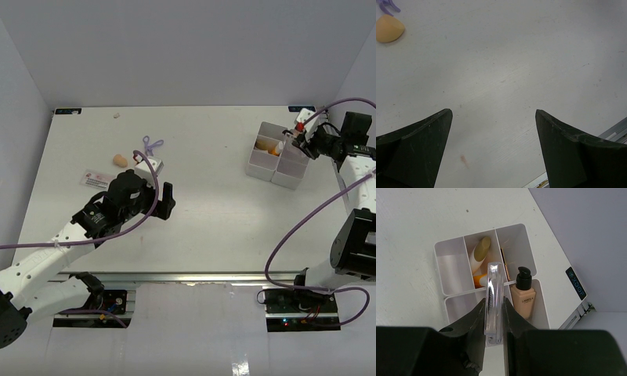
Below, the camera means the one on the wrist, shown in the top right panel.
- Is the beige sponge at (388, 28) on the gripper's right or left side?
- Should be left.
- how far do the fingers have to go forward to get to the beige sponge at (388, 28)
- Approximately 190 millimetres.
